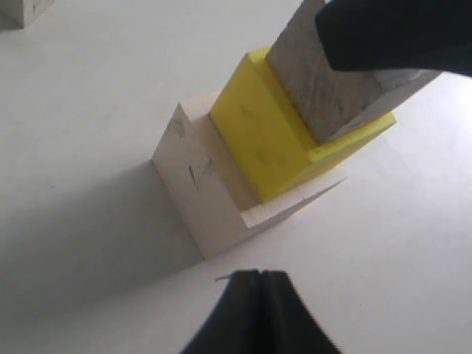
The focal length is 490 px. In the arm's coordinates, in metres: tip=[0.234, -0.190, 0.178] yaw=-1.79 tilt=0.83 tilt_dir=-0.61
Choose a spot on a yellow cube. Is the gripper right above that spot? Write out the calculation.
Yellow cube: pixel (273, 147)
Going straight down, the gripper lands at: (132, 349)
Error right in the image ≈ 0.039 m
Error up in the image ≈ 0.087 m
Image right, in the arm's axes = (cos(yaw), sin(yaw)) = (cos(-1.79), sin(-1.79)) = (-0.217, -0.976)
Image up, in the arm's axes = (-sin(yaw), cos(yaw)) = (0.976, -0.217)
Move = error right · image right + error up · image up = 0.039 · (-0.217, -0.976) + 0.087 · (0.976, -0.217) = (0.076, -0.057) m
Goal = tip + move = (0.234, -0.190) + (0.076, -0.057) = (0.310, -0.247) m
Length of the move = √(0.076² + (-0.057)²) = 0.095 m
Lined up (within 0.02 m)? 0.095 ≥ 0.02, so no
